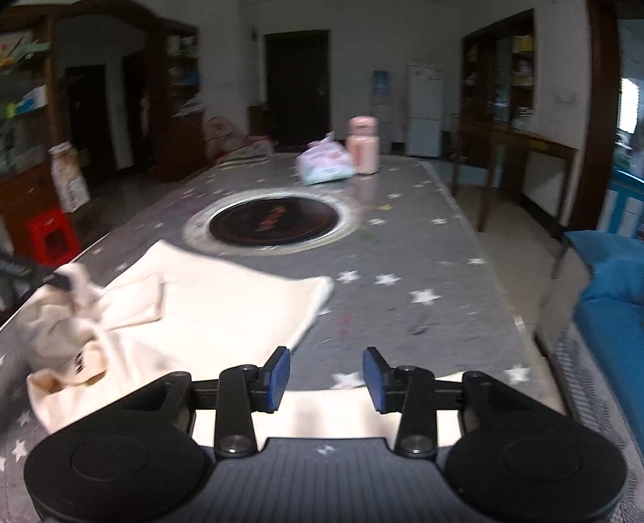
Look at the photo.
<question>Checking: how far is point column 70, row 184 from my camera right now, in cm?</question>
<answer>about 154.1 cm</answer>
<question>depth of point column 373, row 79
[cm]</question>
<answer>about 406.6 cm</answer>
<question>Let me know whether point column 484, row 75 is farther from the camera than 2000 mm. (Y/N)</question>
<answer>Y</answer>
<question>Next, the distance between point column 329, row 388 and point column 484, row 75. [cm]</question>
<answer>about 468.6 cm</answer>
